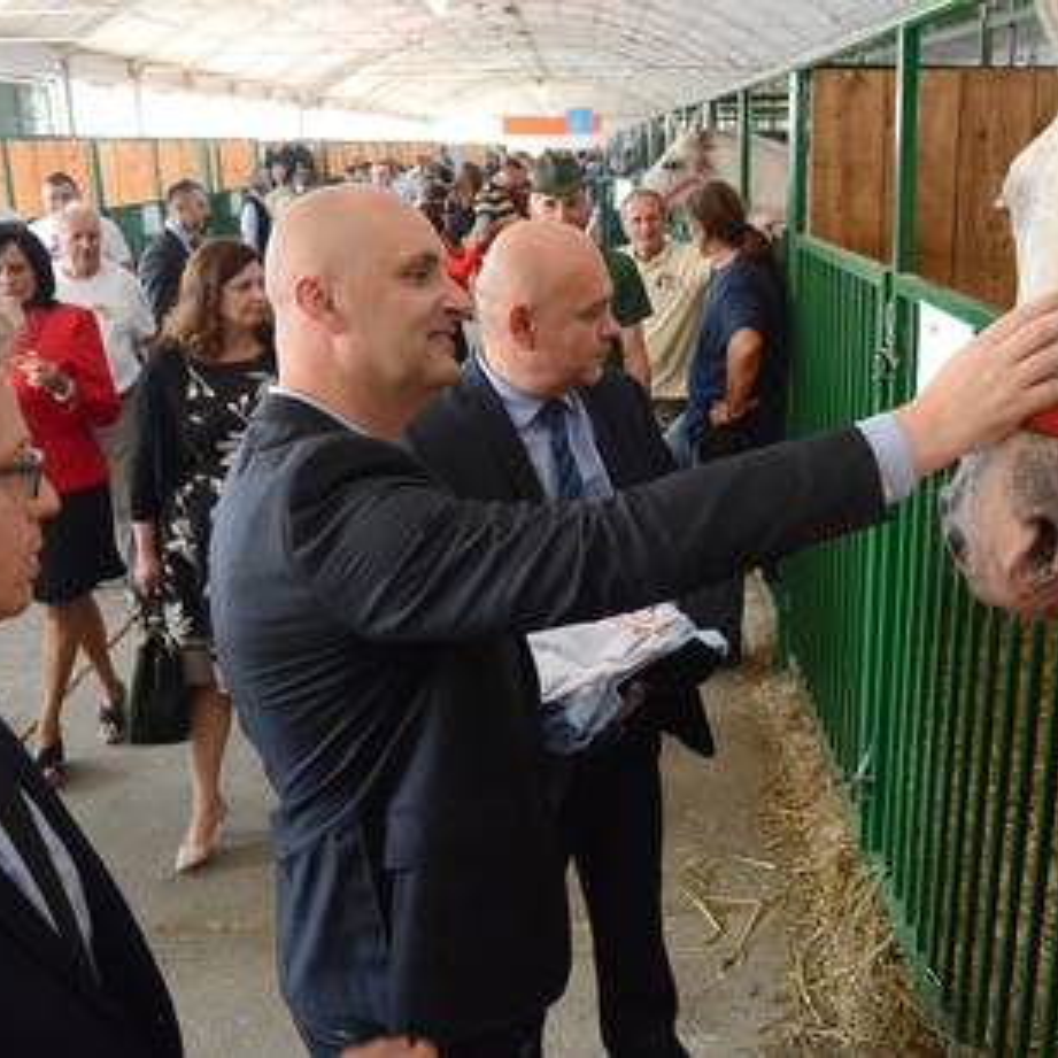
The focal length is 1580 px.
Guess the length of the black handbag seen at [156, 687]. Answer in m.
0.31
